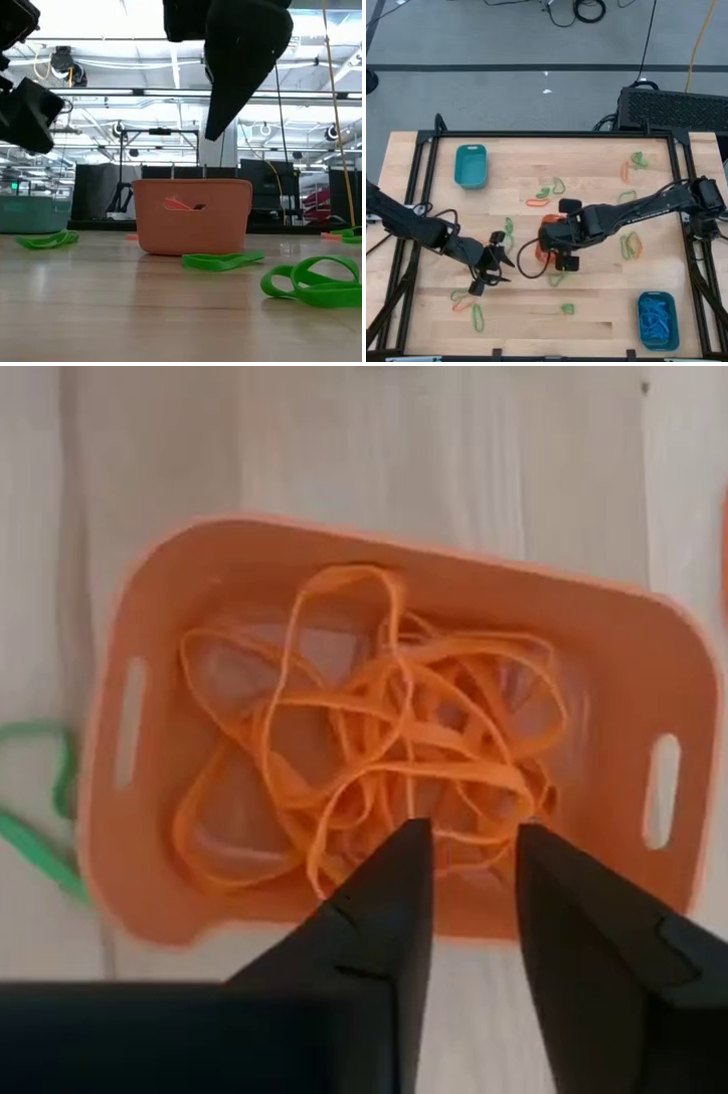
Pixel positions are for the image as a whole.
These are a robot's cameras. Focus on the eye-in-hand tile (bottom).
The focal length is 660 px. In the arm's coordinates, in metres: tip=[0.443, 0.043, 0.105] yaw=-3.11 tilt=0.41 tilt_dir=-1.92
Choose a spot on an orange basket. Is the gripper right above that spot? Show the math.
Orange basket: at (153, 852)
Where the gripper would land: (404, 801)
Offset right in the picture ≈ -0.069 m
Offset up in the picture ≈ -0.012 m
Picture right, in the arm's axes = (cos(yaw), sin(yaw)) = (cos(-3.11), sin(-3.11)) = (-1.000, -0.032)
Picture up, in the arm's axes = (-sin(yaw), cos(yaw)) = (0.032, -1.000)
Move = offset right × picture right + offset up × picture up = -0.069 × (-1.000, -0.032) + (-0.012) × (0.032, -1.000) = (0.069, 0.014) m
New position = tip + move = (0.443, 0.043) + (0.069, 0.014) = (0.512, 0.057) m
Distance to move = √(0.069² + 0.014²) = 0.070 m
Lined up (within 0.02 m)? 0.070 ≥ 0.02, so no
